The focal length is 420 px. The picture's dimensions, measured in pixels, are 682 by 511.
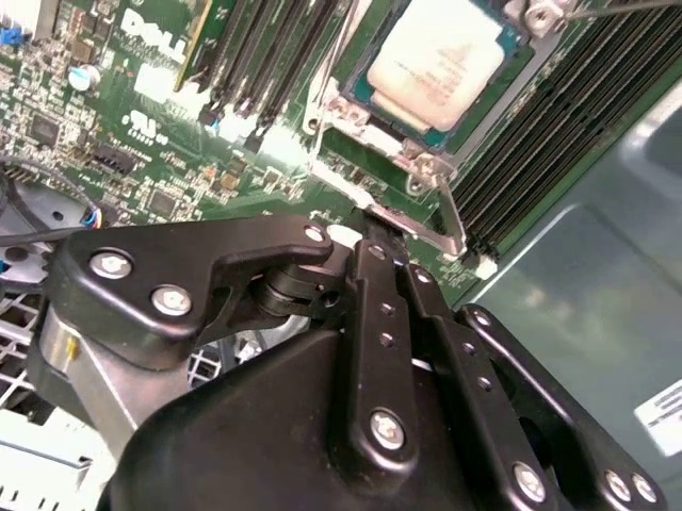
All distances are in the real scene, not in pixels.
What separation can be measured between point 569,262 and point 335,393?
152 mm

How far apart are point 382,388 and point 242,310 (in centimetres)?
4.8

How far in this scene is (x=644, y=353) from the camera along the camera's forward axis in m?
0.137

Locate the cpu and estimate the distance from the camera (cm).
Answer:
(441, 60), 16.4 cm

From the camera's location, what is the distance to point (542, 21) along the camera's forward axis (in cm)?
15.9

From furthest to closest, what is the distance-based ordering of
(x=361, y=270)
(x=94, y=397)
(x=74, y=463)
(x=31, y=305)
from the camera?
(x=31, y=305) → (x=74, y=463) → (x=361, y=270) → (x=94, y=397)

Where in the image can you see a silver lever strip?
(452,219)

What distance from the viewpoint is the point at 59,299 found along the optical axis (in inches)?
2.67

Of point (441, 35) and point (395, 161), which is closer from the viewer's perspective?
point (441, 35)

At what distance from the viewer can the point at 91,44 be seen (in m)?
0.169

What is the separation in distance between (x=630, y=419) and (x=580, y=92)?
0.127m

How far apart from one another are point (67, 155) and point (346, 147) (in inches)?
5.12

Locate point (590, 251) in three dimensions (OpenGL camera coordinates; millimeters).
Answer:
(106, 1, -177)

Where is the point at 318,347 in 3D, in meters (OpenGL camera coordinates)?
(-0.004, -0.018, -0.083)

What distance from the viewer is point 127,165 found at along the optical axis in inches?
7.75

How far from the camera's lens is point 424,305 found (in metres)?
0.111

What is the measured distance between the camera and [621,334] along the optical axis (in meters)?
0.147

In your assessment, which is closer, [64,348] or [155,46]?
[64,348]

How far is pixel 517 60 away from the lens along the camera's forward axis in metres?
0.169
